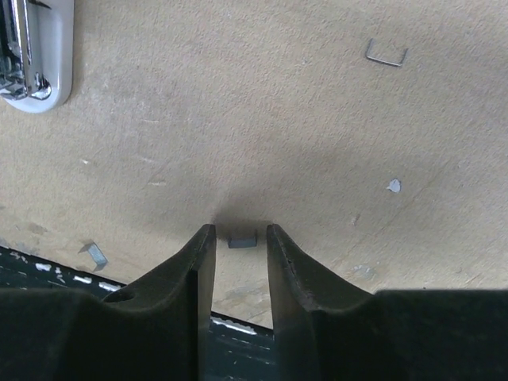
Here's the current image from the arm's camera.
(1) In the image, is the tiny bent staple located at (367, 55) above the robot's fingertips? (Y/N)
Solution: Y.
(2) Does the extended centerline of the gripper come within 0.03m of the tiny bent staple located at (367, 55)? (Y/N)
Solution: N.
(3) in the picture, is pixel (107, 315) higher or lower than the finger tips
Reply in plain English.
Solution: Pixel (107, 315) is lower in the picture.
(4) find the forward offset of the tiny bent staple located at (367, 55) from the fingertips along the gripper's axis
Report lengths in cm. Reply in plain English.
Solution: The axial distance from the jaws to the tiny bent staple located at (367, 55) is 2.6cm.
